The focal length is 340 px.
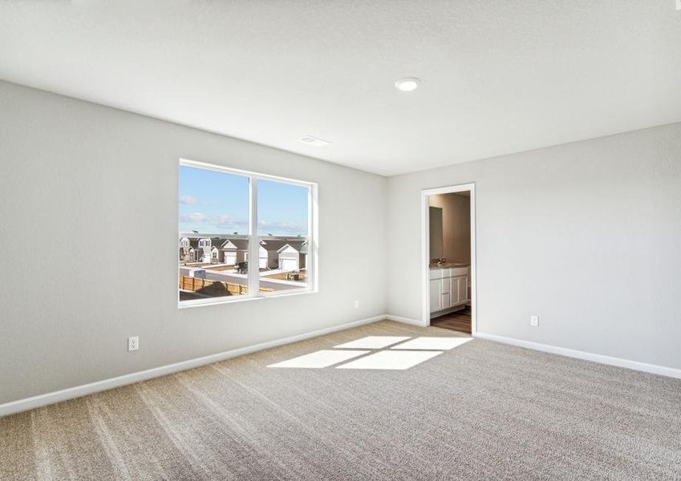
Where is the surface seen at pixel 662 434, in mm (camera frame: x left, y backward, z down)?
(-2150, -2297, 1300)

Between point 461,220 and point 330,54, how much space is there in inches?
266

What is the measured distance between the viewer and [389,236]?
5852mm

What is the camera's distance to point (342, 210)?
16.9 feet

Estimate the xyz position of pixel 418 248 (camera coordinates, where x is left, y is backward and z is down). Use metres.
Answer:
(-1.23, -5.42, 0.13)

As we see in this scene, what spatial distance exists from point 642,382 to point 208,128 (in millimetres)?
4851

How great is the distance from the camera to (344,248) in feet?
17.0

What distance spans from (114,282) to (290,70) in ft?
7.70

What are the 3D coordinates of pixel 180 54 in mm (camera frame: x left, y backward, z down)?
(1026, -2197, -1187)

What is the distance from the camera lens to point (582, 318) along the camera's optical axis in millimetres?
3854

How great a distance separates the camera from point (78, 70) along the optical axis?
2.41 metres

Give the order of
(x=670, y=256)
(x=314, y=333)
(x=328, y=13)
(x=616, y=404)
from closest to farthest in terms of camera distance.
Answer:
(x=328, y=13) → (x=616, y=404) → (x=670, y=256) → (x=314, y=333)

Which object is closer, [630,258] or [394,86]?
[394,86]

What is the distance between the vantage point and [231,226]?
397 centimetres

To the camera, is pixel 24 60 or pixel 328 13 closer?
pixel 328 13

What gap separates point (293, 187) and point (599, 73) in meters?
3.37

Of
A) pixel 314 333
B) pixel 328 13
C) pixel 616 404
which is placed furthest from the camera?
pixel 314 333

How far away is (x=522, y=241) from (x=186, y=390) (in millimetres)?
4092

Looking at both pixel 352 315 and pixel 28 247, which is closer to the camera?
pixel 28 247

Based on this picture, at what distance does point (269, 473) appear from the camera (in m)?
1.92

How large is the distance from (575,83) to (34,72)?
3890 mm

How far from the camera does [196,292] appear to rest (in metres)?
3.68

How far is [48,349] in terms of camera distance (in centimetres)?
269
